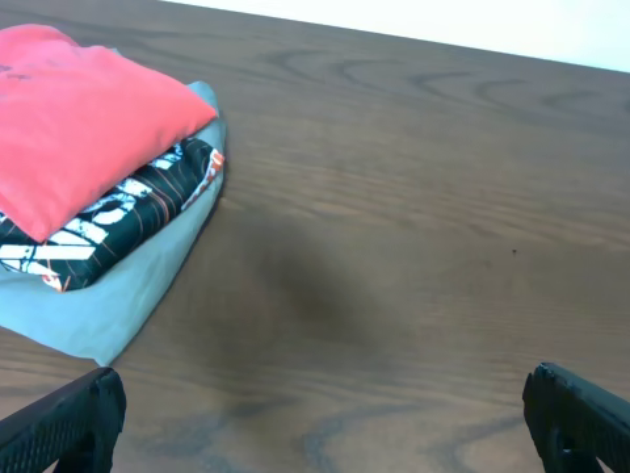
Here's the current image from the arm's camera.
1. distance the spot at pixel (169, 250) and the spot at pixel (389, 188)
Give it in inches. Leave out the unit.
9.6
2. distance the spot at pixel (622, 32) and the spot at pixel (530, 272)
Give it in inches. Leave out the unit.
17.3
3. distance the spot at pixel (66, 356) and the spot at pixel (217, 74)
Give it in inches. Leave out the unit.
14.7
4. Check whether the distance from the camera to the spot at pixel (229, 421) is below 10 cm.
Nope.
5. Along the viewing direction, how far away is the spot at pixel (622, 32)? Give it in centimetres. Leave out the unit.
60.7
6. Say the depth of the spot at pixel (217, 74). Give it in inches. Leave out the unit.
21.5
